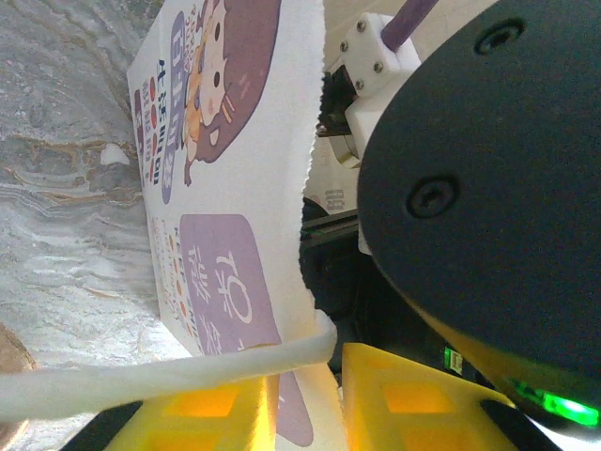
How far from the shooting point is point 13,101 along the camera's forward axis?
0.266 metres

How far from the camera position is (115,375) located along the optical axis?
0.211 feet

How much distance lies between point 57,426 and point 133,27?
0.325m

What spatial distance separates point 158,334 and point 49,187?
0.145 metres

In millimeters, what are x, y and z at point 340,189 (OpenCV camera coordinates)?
(33, -34, 345)

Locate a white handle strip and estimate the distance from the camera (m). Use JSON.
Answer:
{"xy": [142, 381], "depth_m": 0.065}

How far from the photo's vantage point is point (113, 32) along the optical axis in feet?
0.994

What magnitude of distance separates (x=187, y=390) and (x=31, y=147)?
0.287m

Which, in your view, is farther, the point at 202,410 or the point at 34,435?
the point at 34,435

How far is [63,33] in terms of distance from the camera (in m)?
0.284

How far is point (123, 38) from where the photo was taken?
307mm

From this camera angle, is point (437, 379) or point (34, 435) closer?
point (437, 379)

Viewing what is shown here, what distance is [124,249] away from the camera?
304 mm

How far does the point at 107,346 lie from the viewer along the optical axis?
0.969 feet

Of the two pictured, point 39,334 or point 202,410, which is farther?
point 39,334

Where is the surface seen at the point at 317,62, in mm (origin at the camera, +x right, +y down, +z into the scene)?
(3, -38, 86)

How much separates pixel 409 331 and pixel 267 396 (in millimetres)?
70

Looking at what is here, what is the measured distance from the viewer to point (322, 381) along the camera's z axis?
0.104m
